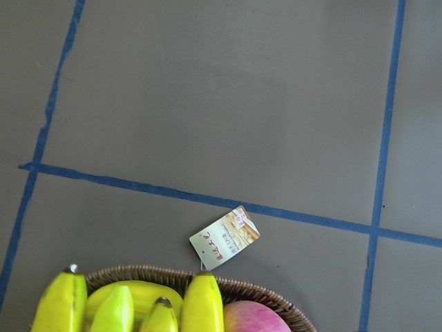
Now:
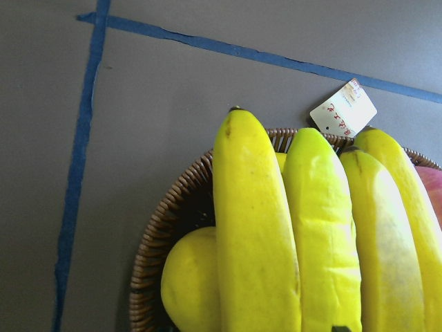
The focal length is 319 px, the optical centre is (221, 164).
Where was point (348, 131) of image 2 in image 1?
[220, 256]
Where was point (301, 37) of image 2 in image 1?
[194, 172]
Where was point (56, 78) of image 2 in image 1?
[0, 210]
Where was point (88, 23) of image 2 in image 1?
[25, 170]
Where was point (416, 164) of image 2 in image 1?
[264, 297]
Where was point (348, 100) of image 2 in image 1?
[227, 228]
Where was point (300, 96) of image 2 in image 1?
[186, 222]
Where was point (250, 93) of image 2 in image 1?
[141, 220]
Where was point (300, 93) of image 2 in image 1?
[186, 220]
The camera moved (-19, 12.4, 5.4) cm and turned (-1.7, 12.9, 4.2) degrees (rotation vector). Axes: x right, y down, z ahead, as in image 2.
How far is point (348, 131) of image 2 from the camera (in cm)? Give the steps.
Match in image 1: (220, 256)
Lens distortion: small
With the camera's turn undone = (220, 256) rotated by (1.7, -12.9, -4.2) degrees = (154, 250)
Shift in x = 154 - 348 = -194 px
Pixels from centre = 154 - 221 = -67 px
Depth = (focal length * move right - pixels from centre * move ahead) / shift = (319 * (-19) - (-67) * 5.4) / (-194) = (-6061 - (-361.8)) / (-194) = -5699.2 / (-194) = 29.4 cm
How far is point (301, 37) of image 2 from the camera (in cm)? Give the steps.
Match in image 1: (194, 172)
Lens distortion: small
With the camera's turn undone = (194, 172) rotated by (1.7, -12.9, -4.2) degrees = (119, 167)
Shift in x = 119 - 301 = -182 px
Pixels from centre = 119 - 221 = -102 px
Depth = (focal length * move right - pixels from centre * move ahead) / shift = (319 * (-19) - (-102) * 5.4) / (-182) = (-6061 - (-550.8)) / (-182) = -5510.2 / (-182) = 30.3 cm
